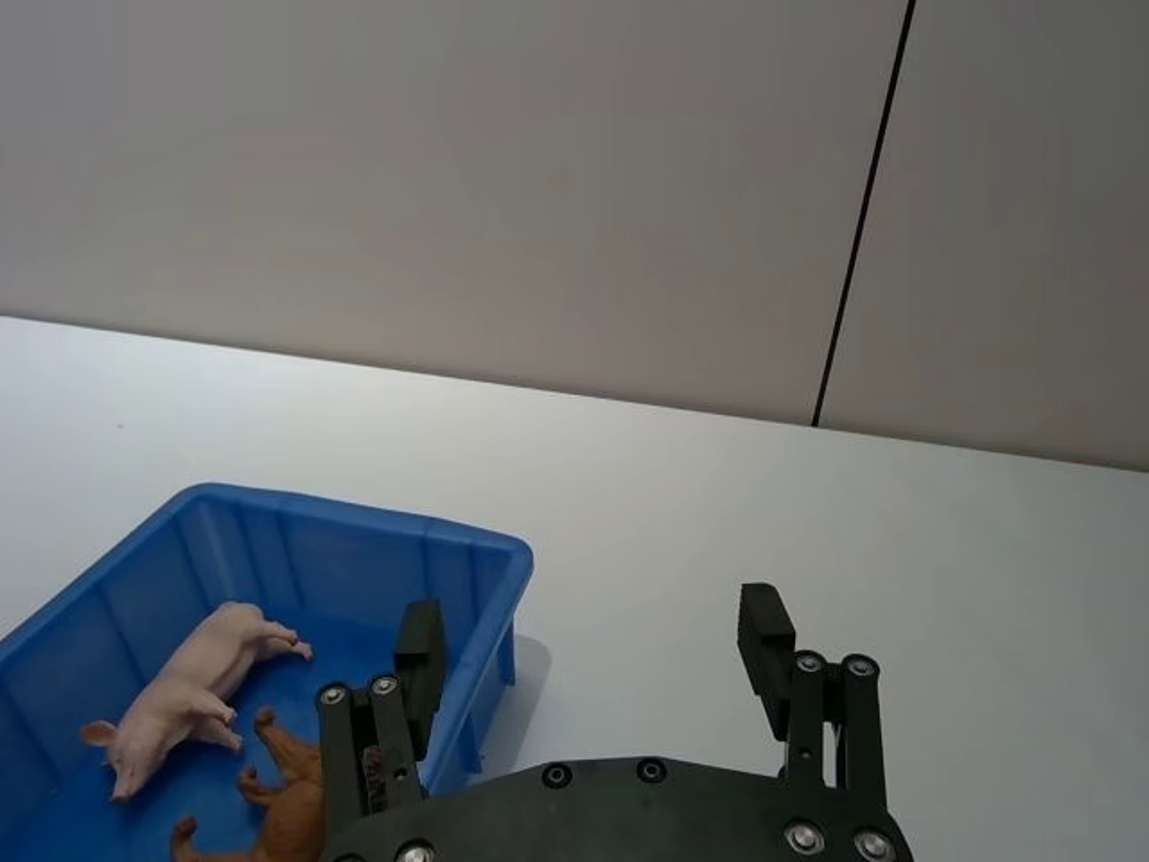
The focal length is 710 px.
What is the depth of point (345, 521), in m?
0.327
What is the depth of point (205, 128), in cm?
53.0
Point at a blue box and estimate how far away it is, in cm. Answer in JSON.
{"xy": [333, 570], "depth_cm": 34.6}
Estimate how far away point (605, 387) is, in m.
0.571
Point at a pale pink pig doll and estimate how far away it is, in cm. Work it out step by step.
Location: (182, 704)
Opposite edges: (162, 669), (234, 749)
Span in pixels = √((234 - 162)² + (749 - 669)²) = 108 px
Real span ≈ 4.6 cm
Depth = focal length · real span / span in pixels = 710 · 4.6 / 108 = 30.2 cm
